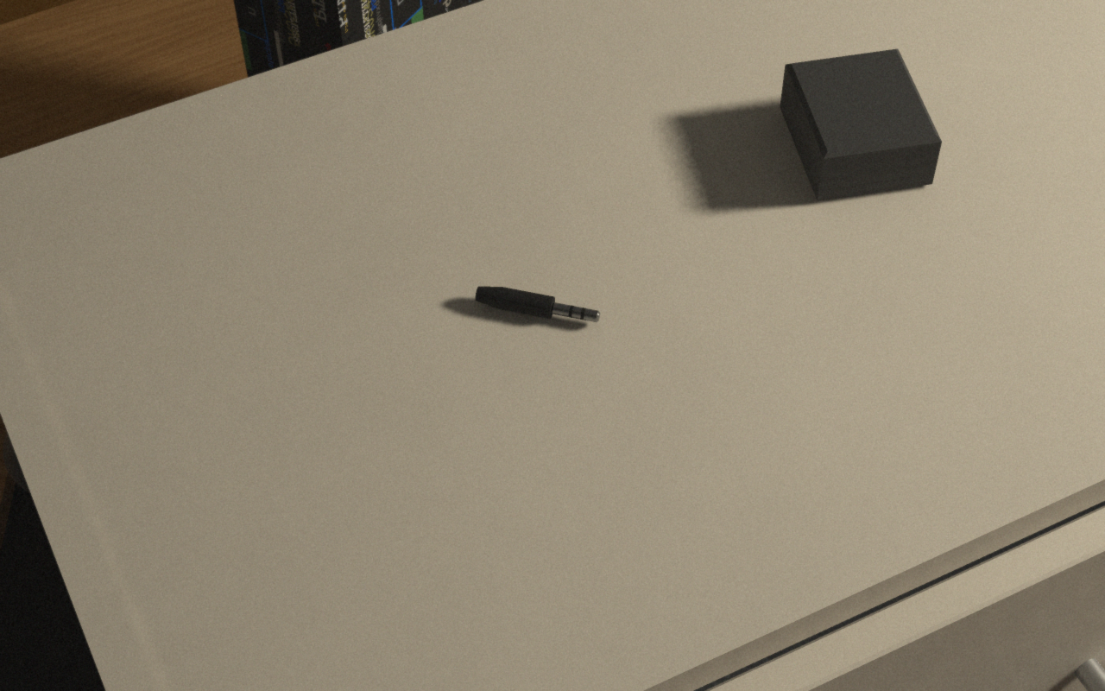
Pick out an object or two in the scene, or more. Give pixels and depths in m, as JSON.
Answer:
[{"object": "plug", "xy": [532, 303], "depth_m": 0.515}]

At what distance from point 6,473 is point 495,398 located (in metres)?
0.475

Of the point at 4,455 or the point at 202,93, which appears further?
the point at 4,455

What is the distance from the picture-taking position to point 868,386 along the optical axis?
0.503 metres

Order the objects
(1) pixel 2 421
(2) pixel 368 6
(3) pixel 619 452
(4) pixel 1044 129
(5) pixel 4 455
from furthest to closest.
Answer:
(1) pixel 2 421, (5) pixel 4 455, (2) pixel 368 6, (4) pixel 1044 129, (3) pixel 619 452

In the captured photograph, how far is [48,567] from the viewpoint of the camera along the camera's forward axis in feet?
2.883

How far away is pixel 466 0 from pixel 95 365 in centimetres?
35.6

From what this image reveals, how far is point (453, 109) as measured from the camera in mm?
575

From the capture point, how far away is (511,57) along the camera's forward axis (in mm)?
591

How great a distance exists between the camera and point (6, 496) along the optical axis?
89.5 centimetres

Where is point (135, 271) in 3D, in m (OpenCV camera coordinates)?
(-0.124, -0.022, 0.532)

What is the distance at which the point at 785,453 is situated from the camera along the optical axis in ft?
1.603

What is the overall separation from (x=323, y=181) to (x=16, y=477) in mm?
365

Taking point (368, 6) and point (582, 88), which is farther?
point (368, 6)

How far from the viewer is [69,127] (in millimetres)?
1075

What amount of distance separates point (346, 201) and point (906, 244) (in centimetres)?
17.1

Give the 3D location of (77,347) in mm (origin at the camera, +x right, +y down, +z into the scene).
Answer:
(-137, 1, 514)

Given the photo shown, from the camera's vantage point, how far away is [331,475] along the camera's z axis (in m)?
0.485
